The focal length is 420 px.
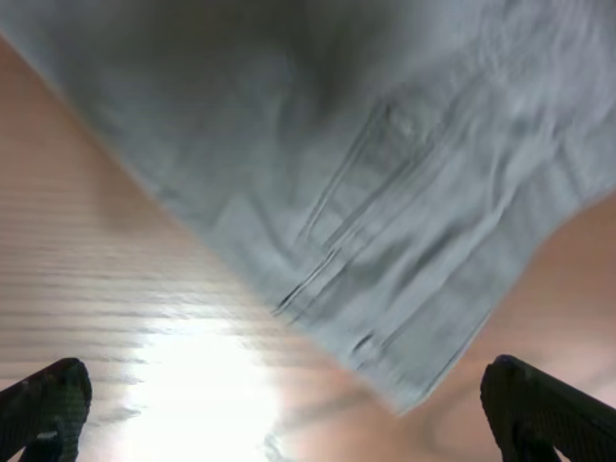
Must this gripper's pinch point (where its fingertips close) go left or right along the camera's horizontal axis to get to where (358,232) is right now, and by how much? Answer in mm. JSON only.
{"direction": "right", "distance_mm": 31}

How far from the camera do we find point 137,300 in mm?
186

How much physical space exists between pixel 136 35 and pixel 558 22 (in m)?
0.22

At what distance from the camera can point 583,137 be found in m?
0.25

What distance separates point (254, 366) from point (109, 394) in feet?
0.23

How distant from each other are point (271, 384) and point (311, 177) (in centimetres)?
10.8

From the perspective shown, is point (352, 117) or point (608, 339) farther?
point (608, 339)

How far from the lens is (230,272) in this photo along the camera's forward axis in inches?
7.78

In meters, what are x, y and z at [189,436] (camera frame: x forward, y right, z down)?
(0.207, -0.060, 0.104)

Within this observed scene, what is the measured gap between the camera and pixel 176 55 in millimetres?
173

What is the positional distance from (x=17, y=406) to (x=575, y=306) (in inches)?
11.90

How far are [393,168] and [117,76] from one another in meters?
0.13

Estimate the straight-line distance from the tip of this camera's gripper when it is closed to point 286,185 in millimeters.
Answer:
117

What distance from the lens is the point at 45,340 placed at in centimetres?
17.7

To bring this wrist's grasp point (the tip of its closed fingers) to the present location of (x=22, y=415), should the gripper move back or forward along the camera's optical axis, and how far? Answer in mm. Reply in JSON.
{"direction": "back", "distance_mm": 26}

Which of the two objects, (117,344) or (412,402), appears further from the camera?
(412,402)

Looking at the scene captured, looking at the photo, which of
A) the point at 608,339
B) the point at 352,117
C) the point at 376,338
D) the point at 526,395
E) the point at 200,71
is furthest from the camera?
the point at 608,339

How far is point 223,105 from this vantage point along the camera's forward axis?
18.3cm

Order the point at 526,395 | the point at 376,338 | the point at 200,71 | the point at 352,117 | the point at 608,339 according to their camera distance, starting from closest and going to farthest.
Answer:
the point at 526,395, the point at 200,71, the point at 352,117, the point at 376,338, the point at 608,339

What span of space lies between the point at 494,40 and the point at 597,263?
0.16m

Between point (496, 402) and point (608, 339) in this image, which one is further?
point (608, 339)

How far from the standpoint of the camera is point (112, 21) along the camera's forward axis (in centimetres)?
16.3

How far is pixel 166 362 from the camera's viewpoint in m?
0.20

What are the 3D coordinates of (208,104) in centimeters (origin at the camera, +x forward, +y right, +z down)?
(18.1, -4.4, -5.5)

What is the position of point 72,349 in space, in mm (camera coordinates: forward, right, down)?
(181, -106, 53)

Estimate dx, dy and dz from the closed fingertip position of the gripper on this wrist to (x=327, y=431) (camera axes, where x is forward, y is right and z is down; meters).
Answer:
(0.137, 0.016, 0.078)

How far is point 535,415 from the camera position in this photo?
0.258 feet
